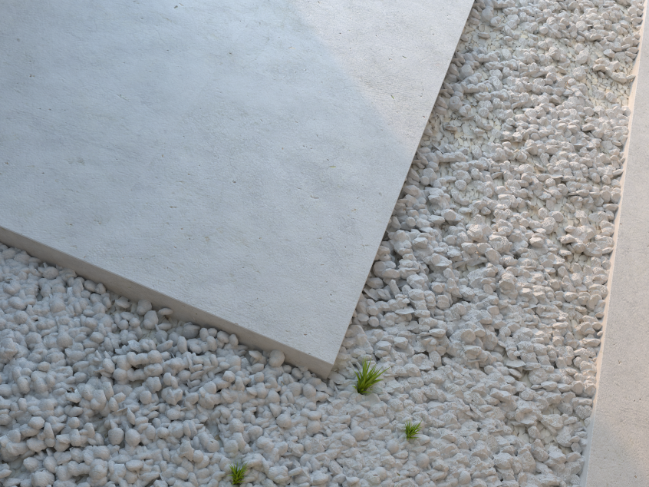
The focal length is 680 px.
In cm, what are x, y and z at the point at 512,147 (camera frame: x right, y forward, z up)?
(77, 277, 39)

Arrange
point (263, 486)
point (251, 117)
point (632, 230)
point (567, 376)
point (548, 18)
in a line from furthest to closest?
point (548, 18) > point (632, 230) > point (251, 117) > point (567, 376) > point (263, 486)

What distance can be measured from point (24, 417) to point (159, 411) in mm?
334

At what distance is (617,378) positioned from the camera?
2.17 meters

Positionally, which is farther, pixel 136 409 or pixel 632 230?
pixel 632 230

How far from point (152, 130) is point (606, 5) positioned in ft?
8.05

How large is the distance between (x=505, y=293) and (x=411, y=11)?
4.39 ft

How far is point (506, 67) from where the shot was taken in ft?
9.81

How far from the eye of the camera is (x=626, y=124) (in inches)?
117

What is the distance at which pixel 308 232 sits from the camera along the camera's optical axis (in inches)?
85.4

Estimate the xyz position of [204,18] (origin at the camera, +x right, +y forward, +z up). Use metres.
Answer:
(-0.45, 2.64, 0.84)

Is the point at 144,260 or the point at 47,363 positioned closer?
the point at 47,363

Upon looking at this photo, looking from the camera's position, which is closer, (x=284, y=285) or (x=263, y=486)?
(x=263, y=486)

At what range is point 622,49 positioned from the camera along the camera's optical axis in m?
3.31

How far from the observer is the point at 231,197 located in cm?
218

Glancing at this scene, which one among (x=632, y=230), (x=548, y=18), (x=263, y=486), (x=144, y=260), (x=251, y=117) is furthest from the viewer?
(x=548, y=18)

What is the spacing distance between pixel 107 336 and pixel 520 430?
127 cm

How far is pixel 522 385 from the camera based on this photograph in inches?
82.8

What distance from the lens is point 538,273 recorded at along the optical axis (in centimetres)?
237

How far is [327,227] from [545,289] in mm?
801

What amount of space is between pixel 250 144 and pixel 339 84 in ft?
1.58

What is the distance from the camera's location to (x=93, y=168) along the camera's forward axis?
2138 mm

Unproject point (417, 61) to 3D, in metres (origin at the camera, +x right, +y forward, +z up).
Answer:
(0.37, 2.76, 0.72)
